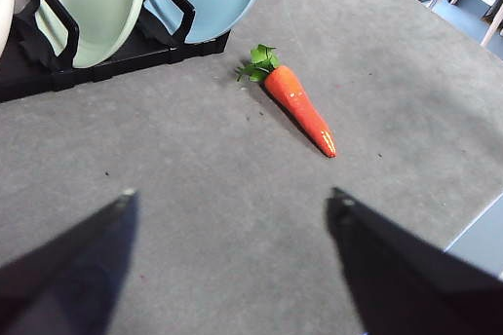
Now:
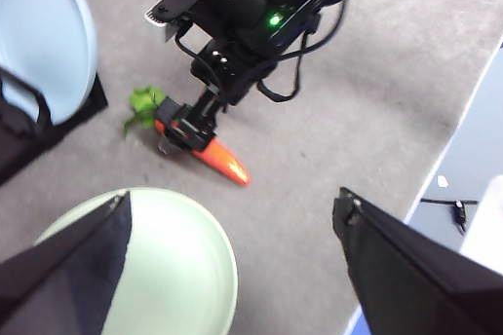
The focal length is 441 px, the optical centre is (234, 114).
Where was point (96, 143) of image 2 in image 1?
[208, 74]
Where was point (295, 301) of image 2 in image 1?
hidden
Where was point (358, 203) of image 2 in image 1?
on the gripper
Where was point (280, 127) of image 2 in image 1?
[364, 127]
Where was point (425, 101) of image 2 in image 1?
[484, 158]
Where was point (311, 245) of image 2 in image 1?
hidden
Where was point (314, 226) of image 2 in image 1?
[382, 210]
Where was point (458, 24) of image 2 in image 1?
out of view
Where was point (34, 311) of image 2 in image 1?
on the gripper
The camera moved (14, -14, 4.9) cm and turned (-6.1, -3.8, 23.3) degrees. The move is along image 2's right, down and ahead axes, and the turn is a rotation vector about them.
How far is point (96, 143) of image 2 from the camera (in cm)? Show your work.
In image 1: (208, 74)
Lens distortion: small
With the camera's turn undone = (208, 74) rotated by (6.1, 3.8, -23.3) degrees = (213, 35)
Disparity in x = 213 - 96 = 117 px
Pixels from centre = 213 - 234 = -21 px
Depth = (focal length * move right - pixels from centre * move ahead) / disparity = (441 * 14 - (-21) * 4.9) / 117 = (6174 - (-102.9)) / 117 = 6276.9 / 117 = 53.6 cm
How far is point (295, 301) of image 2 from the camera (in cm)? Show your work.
In image 1: hidden, so can't triangulate
Estimated depth ≈ 40.4 cm
